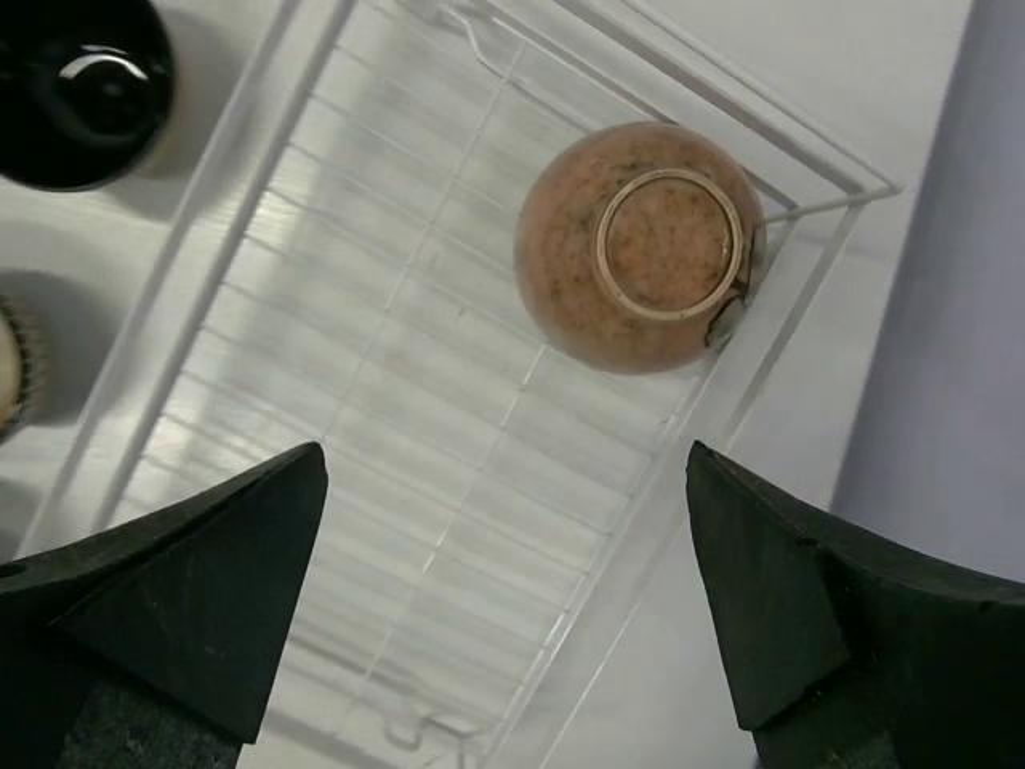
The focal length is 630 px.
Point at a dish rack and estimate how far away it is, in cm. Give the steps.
Pixel: (343, 313)
Opposite edges: (176, 218), (676, 527)
Apparent size = √((676 − 176)² + (527 − 218)²) = 588 px
True size ≈ 35.9 cm
Depth = focal length × true size / apparent size = 630 × 35.9 / 588 = 38.5 cm
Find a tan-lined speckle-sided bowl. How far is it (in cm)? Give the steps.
Pixel: (638, 233)
Opposite edges: (639, 124), (639, 372)
Apparent size = 372 − 124 = 248 px
True size ≈ 11.6 cm
Depth = focal length × true size / apparent size = 630 × 11.6 / 248 = 29.5 cm
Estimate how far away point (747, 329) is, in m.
0.399
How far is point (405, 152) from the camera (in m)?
0.366
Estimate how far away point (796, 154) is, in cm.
38.5
